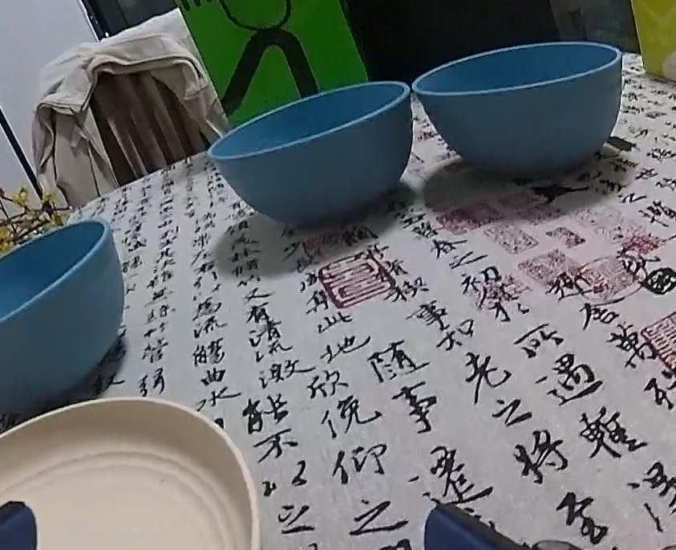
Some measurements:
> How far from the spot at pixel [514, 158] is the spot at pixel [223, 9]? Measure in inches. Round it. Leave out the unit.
17
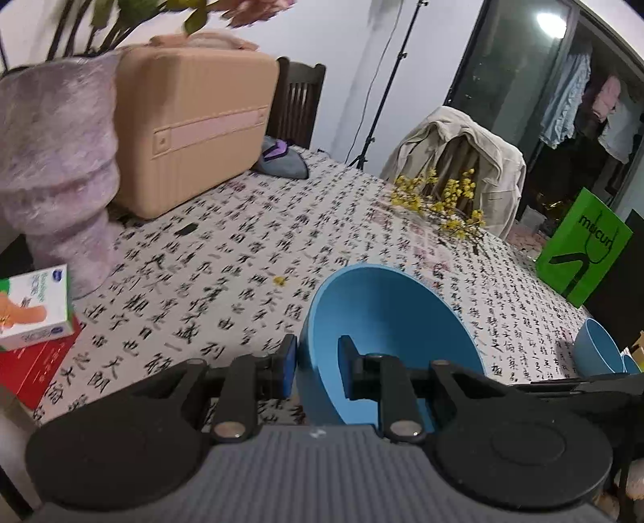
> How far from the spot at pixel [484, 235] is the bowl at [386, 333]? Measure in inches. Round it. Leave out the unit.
25
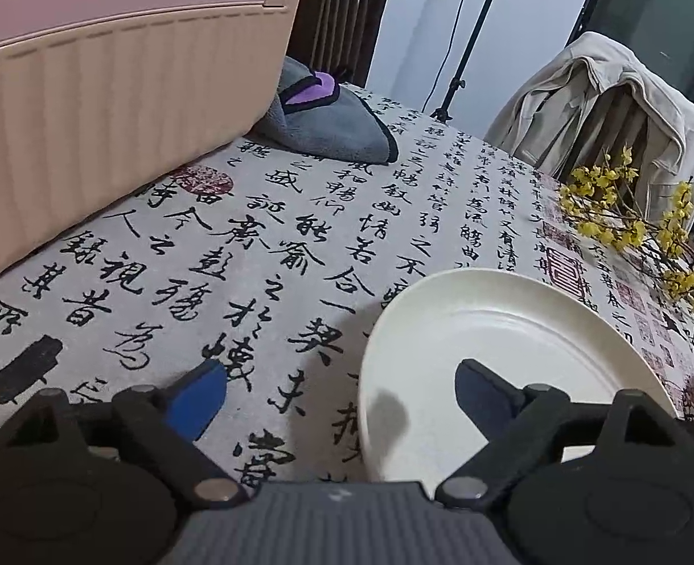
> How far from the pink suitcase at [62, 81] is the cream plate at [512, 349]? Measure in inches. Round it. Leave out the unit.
10
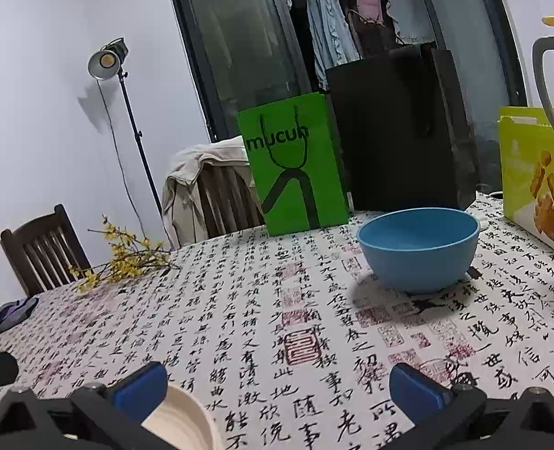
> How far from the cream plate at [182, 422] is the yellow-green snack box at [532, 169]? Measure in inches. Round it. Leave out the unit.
22
